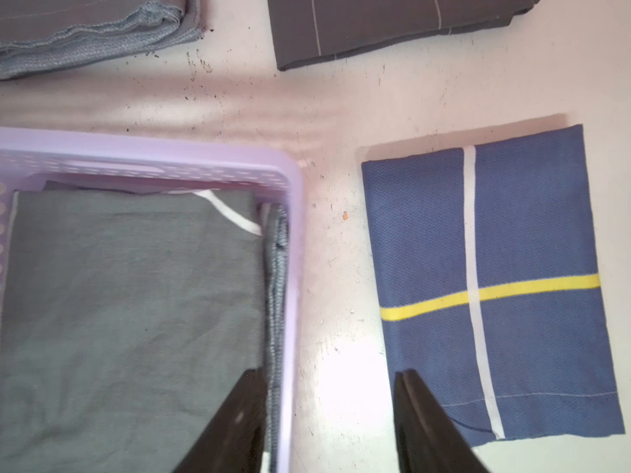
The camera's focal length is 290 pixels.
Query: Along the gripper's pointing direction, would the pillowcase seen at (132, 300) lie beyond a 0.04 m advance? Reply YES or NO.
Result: YES.
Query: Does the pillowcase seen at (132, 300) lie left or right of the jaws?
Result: Left.
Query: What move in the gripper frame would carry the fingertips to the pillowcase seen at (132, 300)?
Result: Left 0.140 m, down 0.043 m, forward 0.089 m.
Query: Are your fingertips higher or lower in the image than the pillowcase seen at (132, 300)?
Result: Lower.
